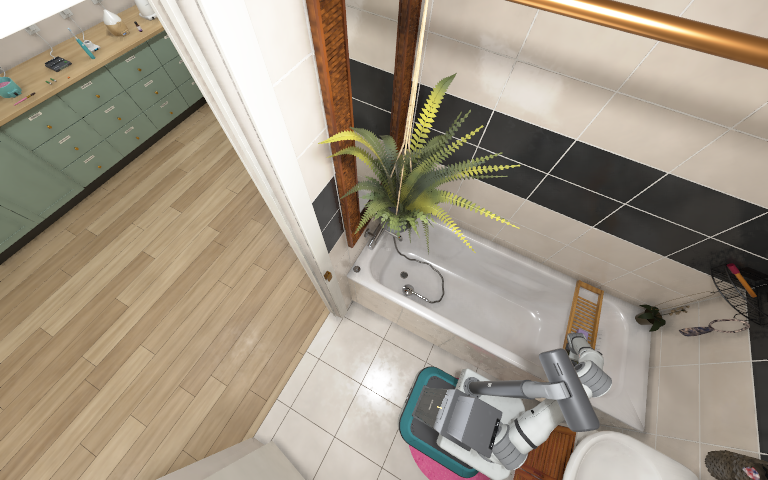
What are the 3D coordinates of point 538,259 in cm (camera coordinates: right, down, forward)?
(97.7, 12.3, 178.0)

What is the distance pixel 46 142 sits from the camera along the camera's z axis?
211.5 centimetres

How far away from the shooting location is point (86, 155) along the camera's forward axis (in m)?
2.363

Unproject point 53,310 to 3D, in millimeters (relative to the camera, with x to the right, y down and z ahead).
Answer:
(-2454, 523, 2089)

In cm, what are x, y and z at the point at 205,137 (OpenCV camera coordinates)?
(-186.0, -106.8, 293.2)

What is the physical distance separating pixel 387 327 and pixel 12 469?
7.814 feet

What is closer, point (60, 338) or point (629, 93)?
point (629, 93)

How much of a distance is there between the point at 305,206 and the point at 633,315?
1968 millimetres

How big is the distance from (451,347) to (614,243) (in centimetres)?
111.1

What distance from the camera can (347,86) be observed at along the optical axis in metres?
0.753

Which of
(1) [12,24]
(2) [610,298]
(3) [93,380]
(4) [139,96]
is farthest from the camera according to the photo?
(4) [139,96]

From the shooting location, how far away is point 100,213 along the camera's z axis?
2476 millimetres

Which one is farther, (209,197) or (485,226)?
(209,197)

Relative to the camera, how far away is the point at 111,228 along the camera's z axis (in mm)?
2413

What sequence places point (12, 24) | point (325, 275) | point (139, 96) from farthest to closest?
point (139, 96)
point (325, 275)
point (12, 24)

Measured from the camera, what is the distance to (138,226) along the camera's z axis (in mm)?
2432

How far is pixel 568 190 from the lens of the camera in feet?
4.209

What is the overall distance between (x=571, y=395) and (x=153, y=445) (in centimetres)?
234.3

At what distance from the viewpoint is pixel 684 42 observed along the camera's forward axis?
28.3 cm

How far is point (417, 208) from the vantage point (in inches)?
28.35

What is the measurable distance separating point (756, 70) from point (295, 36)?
1.162 metres

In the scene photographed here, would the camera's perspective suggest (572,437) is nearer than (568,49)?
No

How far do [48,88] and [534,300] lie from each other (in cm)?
379.5
